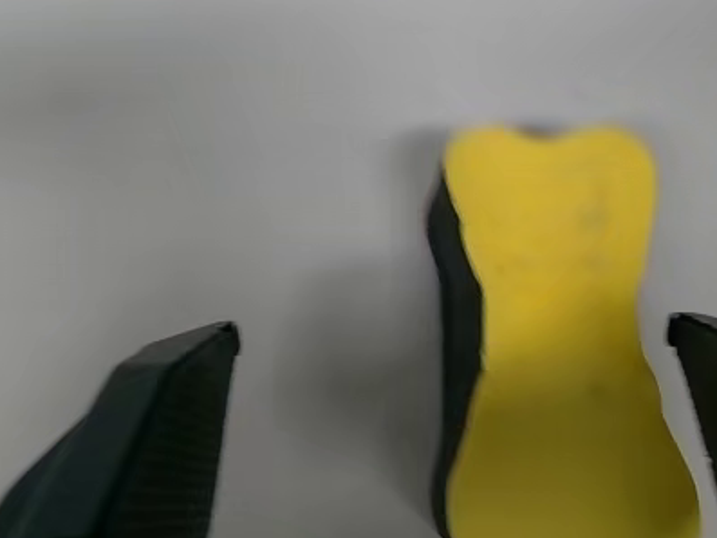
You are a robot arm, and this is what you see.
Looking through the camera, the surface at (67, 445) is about 7cm away.
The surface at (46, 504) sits 6cm from the camera.
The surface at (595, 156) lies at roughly 11cm from the camera.
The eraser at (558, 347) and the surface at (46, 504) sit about 7cm from each other.
